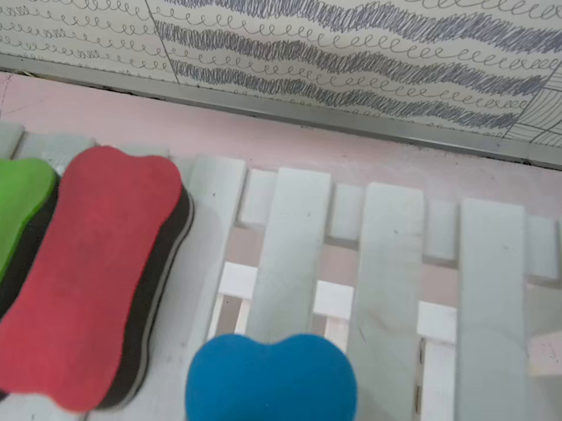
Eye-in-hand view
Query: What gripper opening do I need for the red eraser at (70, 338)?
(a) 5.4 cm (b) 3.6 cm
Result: b
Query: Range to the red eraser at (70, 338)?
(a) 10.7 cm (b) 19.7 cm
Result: a
